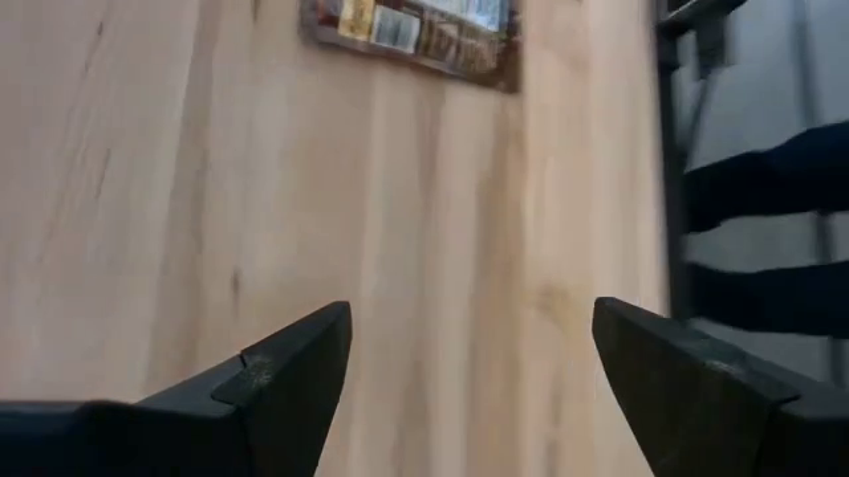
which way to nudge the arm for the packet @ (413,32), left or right left
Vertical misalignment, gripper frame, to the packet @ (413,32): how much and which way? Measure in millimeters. 83 mm up
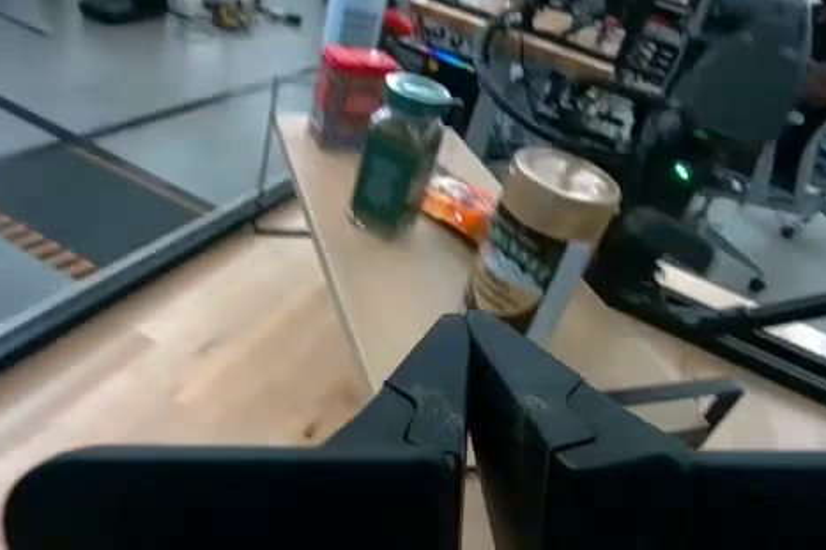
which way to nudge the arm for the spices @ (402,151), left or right left
